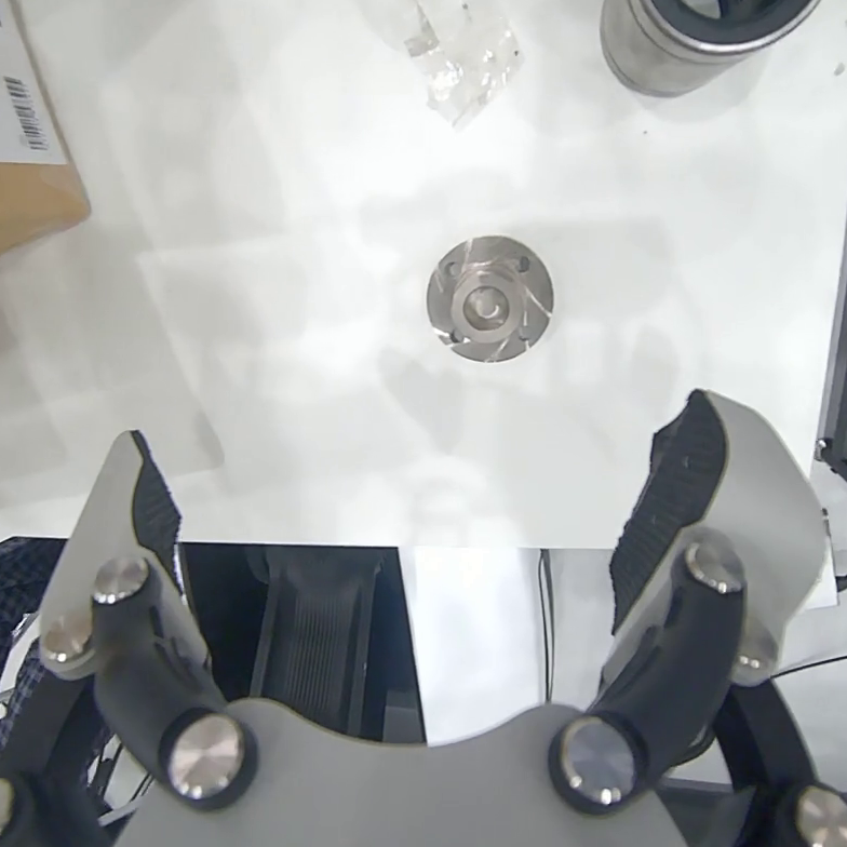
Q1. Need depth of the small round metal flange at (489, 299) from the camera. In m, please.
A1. Approximately 0.234 m

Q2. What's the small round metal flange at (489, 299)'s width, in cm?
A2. Approximately 5.8 cm

